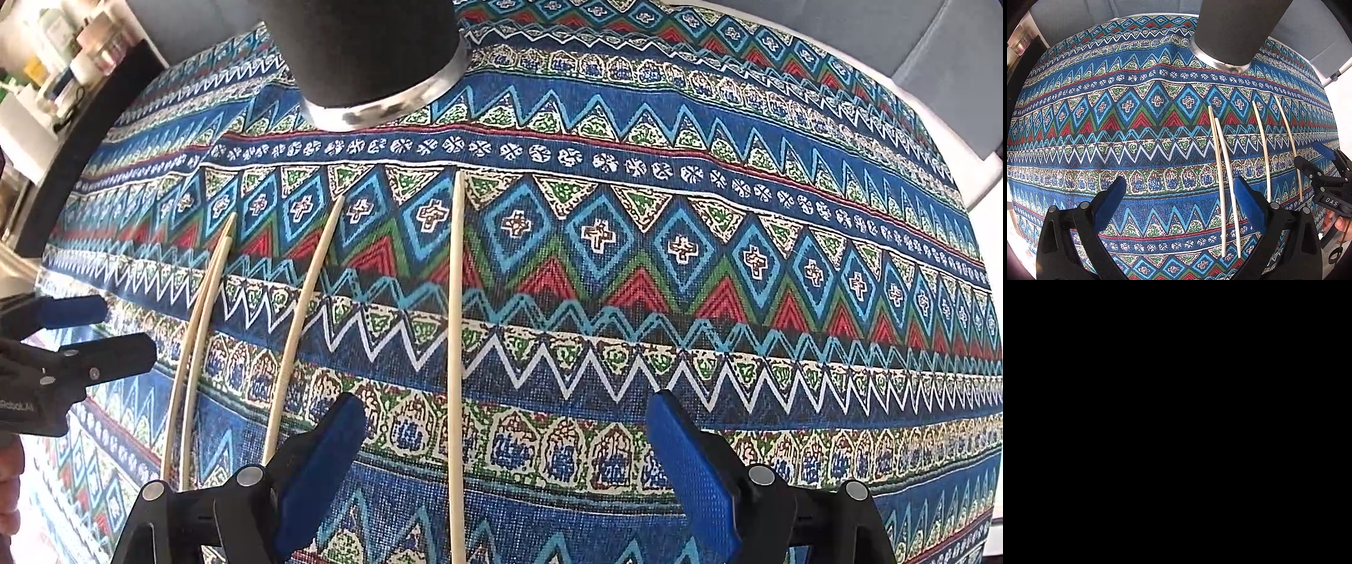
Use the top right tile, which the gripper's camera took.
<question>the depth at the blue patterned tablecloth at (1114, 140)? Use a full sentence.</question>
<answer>The distance between the lens and the blue patterned tablecloth at (1114, 140) is 12.9 cm.</answer>
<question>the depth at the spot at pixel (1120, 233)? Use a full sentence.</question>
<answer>The distance between the lens and the spot at pixel (1120, 233) is 10.5 cm.</answer>
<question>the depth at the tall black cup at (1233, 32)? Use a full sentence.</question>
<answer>The distance between the lens and the tall black cup at (1233, 32) is 11.3 cm.</answer>
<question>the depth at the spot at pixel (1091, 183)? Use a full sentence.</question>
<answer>The distance between the lens and the spot at pixel (1091, 183) is 11.4 cm.</answer>
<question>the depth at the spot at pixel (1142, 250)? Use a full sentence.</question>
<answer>The distance between the lens and the spot at pixel (1142, 250) is 10.3 cm.</answer>
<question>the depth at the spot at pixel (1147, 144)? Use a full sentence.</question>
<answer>The distance between the lens and the spot at pixel (1147, 144) is 13.2 cm.</answer>
